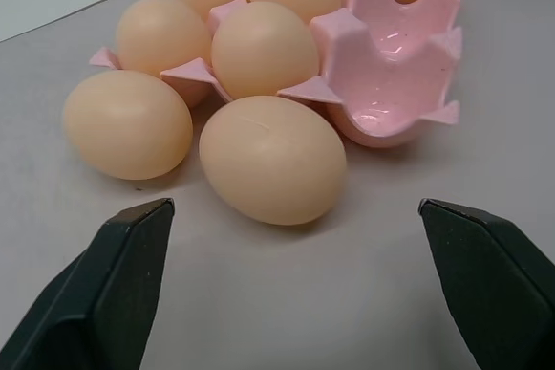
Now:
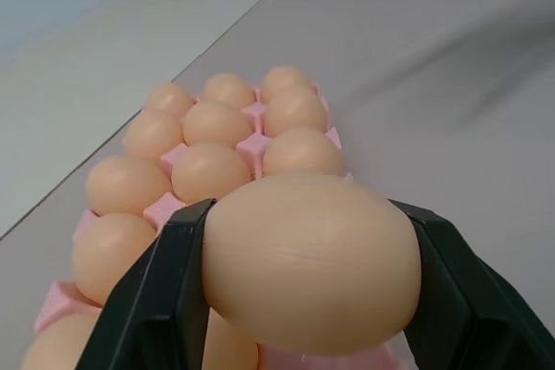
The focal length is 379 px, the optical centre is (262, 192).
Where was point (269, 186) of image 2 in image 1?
moved
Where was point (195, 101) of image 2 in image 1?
out of view
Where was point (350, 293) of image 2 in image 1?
moved
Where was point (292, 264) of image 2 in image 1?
moved
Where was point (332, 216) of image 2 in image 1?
moved
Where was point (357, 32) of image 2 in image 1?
out of view
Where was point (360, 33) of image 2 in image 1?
out of view
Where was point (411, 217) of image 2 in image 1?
on the gripper
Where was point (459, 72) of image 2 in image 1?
out of view
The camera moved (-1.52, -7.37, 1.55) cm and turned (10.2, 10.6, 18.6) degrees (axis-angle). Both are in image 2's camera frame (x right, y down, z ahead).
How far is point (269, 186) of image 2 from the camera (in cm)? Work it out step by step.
Match in image 1: it moved, so can't triangulate
Depth by eye ≈ 8.2 cm
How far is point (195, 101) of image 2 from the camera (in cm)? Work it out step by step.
Match in image 1: out of view, so can't triangulate
Depth by eye ≈ 26.9 cm
